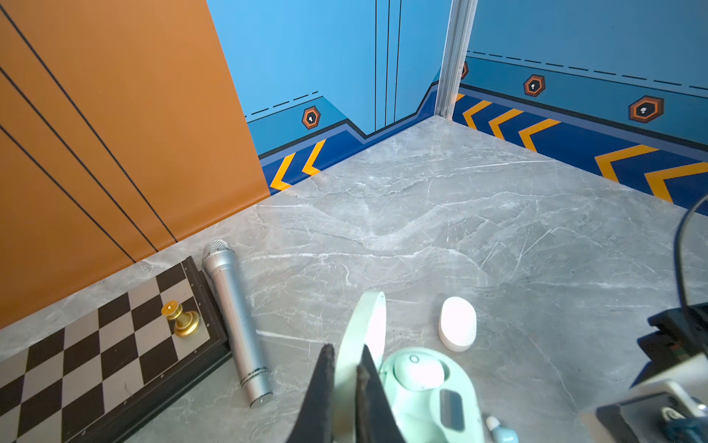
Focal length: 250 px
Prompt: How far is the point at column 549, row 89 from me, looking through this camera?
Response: 56.8 cm.

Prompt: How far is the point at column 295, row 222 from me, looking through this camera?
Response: 47.8 cm.

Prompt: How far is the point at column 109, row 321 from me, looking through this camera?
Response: 32.0 cm.

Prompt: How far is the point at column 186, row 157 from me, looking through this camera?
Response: 42.8 cm.

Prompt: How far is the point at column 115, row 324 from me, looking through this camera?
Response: 31.7 cm.

